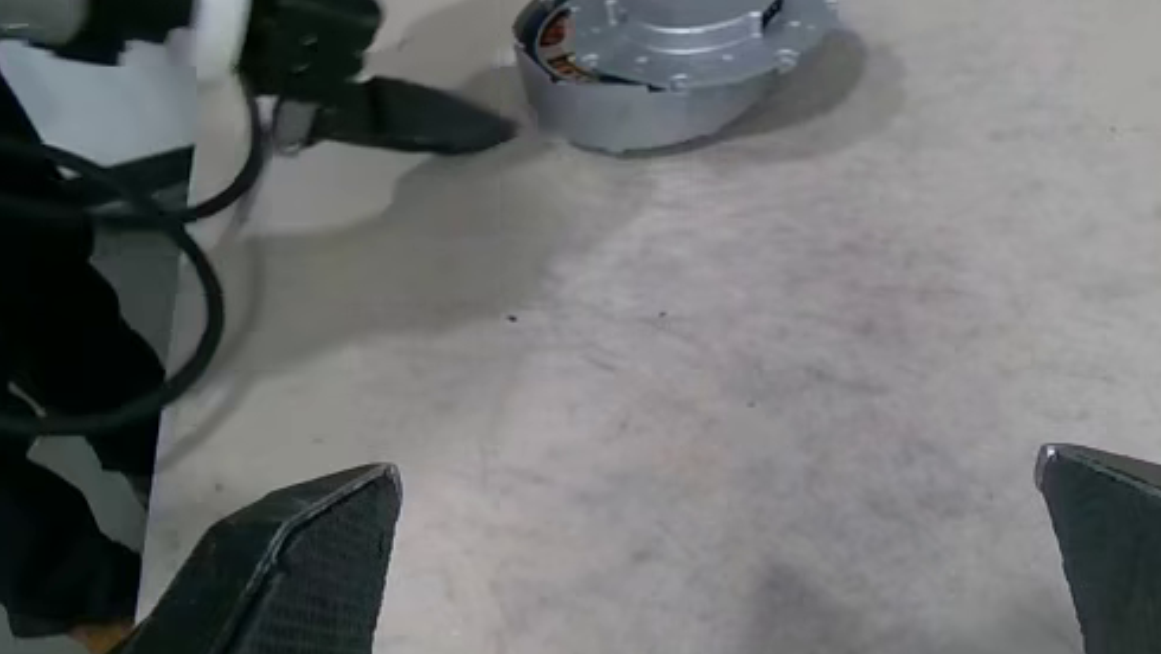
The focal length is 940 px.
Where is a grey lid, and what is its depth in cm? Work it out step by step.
Pixel: (695, 13)
Edges: (571, 28), (836, 8)
Size in the image = sqrt((836 - 571)**2 + (28 - 8)**2) = 266 px
True size ~ 8.5 cm
Distance = focal length * true size / size in the image = 940 * 8.5 / 266 = 30.0 cm
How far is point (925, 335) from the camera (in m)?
0.24
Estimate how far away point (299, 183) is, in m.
0.33
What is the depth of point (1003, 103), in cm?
30.4
